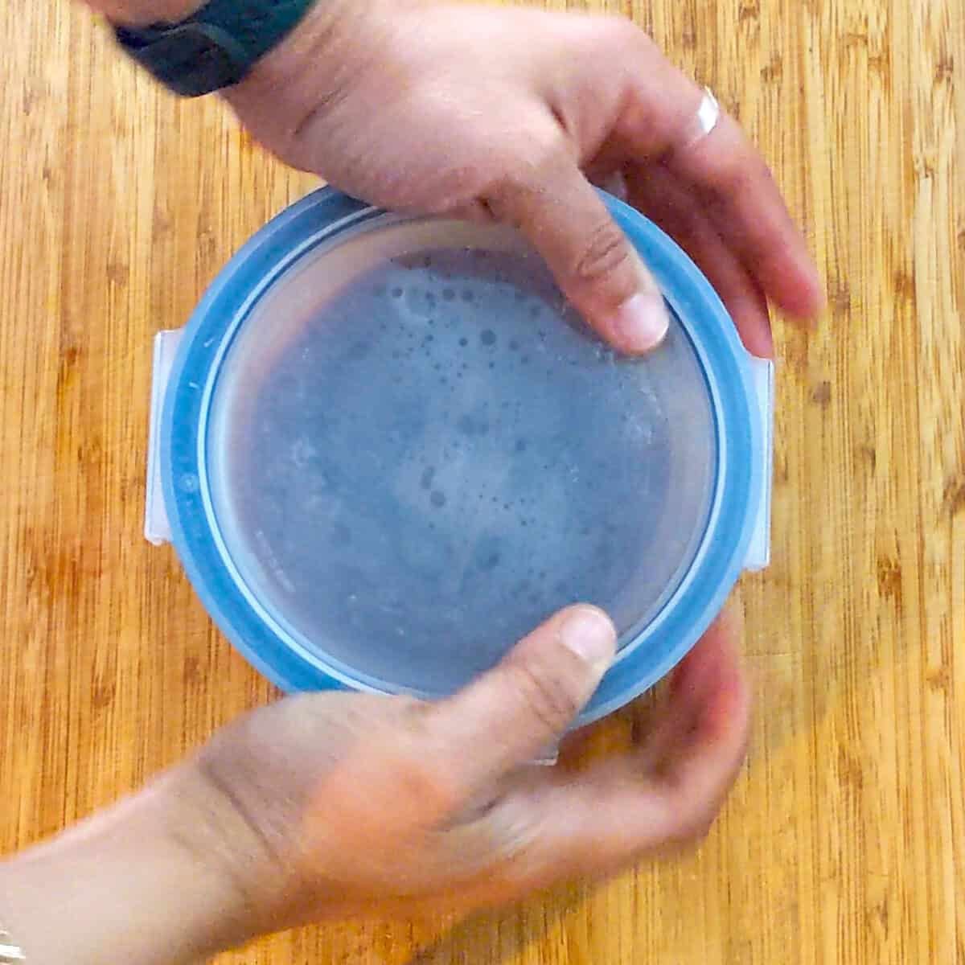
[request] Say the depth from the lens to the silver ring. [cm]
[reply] 47.5cm
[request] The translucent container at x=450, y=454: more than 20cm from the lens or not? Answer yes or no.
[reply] yes
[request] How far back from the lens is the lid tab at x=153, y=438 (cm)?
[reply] 43.8cm
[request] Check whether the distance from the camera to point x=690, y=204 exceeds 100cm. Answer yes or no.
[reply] no
